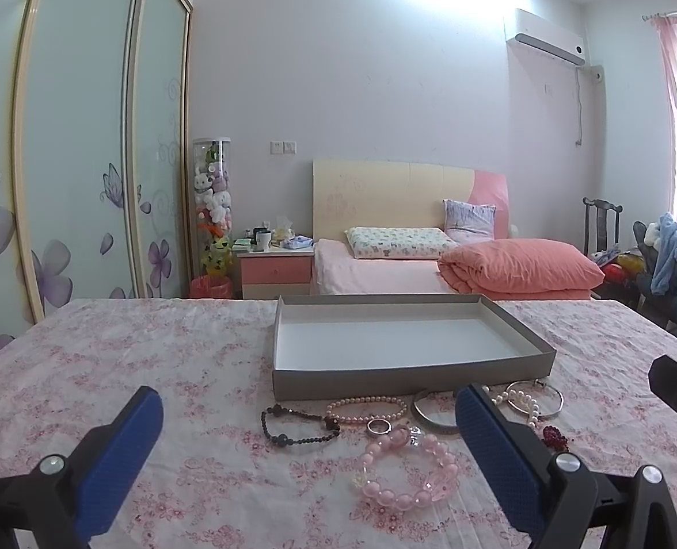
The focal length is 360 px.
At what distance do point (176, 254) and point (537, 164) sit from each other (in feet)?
9.41

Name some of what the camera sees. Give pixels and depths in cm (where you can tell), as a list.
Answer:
- black bead bracelet (297,425)
- silver bangle (433,410)
- small ring (379,425)
- shallow grey cardboard tray (403,379): 33.2 cm
- chunky pink bead bracelet (405,471)
- pink floral bedspread (209,491): 20.7 cm

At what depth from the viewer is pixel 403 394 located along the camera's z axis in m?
0.34

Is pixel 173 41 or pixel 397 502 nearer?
pixel 397 502

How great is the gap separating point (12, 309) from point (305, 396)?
87.8cm

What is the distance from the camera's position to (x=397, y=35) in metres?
2.16

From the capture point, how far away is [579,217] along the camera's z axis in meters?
2.72

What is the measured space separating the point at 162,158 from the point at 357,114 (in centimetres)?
132.9

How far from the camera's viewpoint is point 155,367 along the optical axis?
362mm

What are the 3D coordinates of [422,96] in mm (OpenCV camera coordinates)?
(630, -1300, 2311)

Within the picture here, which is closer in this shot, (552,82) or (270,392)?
(270,392)

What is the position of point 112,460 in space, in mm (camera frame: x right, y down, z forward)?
(-55, 45, 65)

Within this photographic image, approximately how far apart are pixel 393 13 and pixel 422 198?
57.52 inches

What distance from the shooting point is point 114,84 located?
1.17 meters

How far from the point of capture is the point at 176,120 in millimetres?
1986

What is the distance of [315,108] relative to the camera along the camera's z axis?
2256mm

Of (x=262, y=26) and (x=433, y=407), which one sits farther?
(x=262, y=26)

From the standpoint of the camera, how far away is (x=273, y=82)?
2.17m
